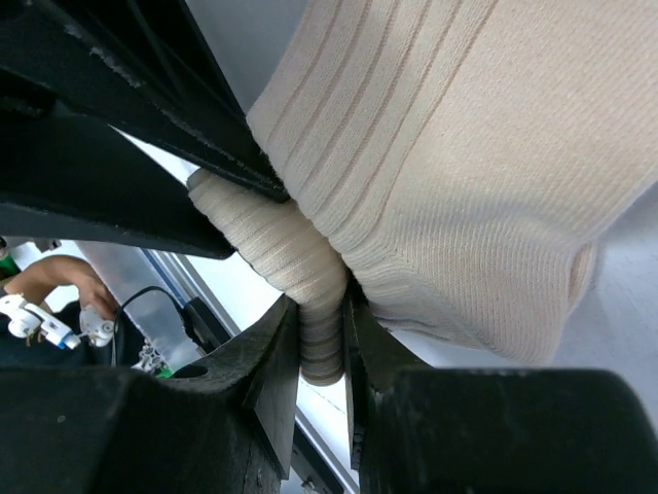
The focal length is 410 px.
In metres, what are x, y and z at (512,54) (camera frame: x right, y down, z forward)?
(0.032, -0.035, 0.074)

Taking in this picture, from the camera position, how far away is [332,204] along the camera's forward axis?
0.350 ft

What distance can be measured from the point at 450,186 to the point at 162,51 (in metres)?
0.080

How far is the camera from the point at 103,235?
111 mm

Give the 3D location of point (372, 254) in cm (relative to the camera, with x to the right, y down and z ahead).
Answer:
(0.9, 0.3, 10.7)

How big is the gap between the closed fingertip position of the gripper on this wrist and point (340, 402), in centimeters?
11.4

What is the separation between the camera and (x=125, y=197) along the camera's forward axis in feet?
0.389

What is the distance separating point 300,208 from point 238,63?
0.057 meters

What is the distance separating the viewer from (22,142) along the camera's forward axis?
105 mm

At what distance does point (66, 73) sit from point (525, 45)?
3.44 inches

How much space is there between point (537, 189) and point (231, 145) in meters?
0.074

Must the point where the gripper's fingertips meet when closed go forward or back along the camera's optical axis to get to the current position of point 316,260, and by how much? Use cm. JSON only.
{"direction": "back", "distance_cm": 2.7}

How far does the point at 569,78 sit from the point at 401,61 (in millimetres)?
34

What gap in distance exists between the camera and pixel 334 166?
10.3 cm

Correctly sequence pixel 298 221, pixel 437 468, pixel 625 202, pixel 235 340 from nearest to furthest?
pixel 437 468 < pixel 625 202 < pixel 235 340 < pixel 298 221

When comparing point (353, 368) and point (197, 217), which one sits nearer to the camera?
point (353, 368)

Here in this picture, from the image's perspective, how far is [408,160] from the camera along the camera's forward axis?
9.4cm

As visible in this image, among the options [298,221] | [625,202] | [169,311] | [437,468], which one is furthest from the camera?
[169,311]

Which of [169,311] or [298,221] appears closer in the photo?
[298,221]

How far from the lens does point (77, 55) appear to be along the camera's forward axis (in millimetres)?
77

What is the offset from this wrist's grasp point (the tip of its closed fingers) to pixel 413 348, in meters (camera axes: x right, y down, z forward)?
(0.034, 0.020, 0.002)

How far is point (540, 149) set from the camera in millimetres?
75

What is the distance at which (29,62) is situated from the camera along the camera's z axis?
0.246 ft

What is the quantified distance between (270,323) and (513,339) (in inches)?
2.37

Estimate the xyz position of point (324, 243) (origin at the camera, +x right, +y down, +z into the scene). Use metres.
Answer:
(-0.004, 0.000, 0.123)

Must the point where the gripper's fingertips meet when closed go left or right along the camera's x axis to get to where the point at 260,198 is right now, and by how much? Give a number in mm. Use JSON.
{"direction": "left", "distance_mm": 18}

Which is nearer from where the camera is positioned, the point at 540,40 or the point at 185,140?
the point at 540,40
